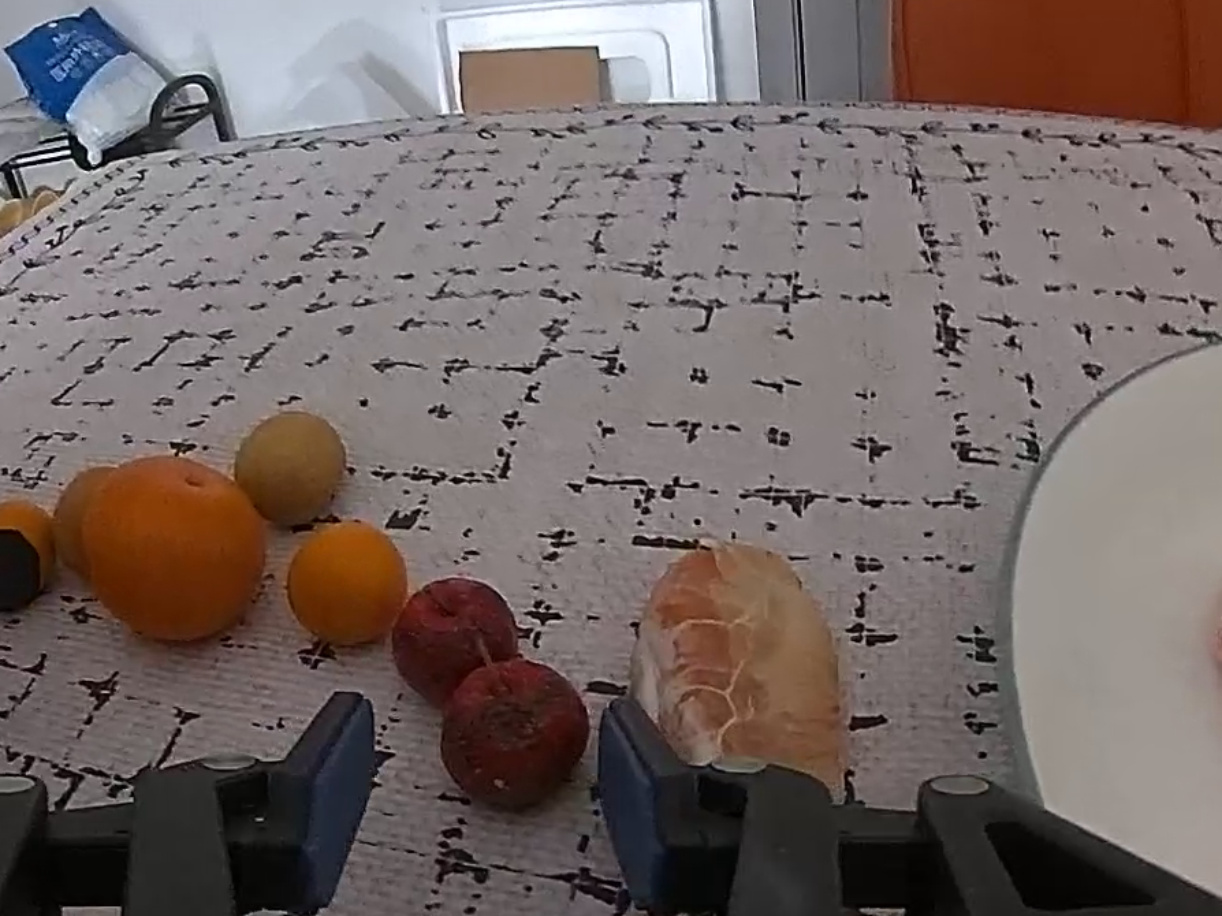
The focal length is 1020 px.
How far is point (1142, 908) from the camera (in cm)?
6.0
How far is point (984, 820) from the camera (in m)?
0.079
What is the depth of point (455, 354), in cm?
28.7
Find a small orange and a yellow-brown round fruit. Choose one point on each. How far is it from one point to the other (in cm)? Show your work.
Small orange: pixel (343, 581), depth ≈ 20.2 cm
Yellow-brown round fruit: pixel (290, 464), depth ≈ 23.6 cm
Gap in the image plane ≈ 2.9 cm
Depth gap = 23.6 − 20.2 = 3.4 cm
Straight-line distance = √(gap in the image plane² + depth gap²) = √(2.9² + 3.4²) = 4.5 cm
